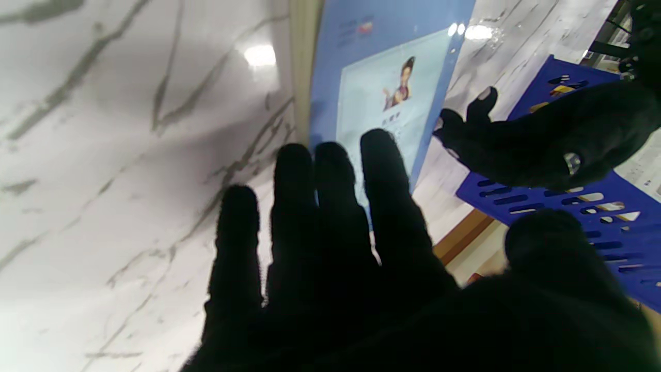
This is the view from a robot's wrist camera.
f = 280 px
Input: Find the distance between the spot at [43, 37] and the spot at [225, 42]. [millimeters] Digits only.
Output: 50
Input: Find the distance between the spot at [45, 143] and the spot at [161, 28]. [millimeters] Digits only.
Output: 47
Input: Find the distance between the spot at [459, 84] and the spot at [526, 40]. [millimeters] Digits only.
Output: 147
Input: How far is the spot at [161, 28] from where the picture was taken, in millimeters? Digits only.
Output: 85
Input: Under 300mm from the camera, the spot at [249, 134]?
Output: yes
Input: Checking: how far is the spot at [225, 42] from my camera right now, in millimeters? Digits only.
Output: 102
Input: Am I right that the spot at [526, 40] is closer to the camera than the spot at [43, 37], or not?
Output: no
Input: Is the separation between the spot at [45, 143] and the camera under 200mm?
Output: yes
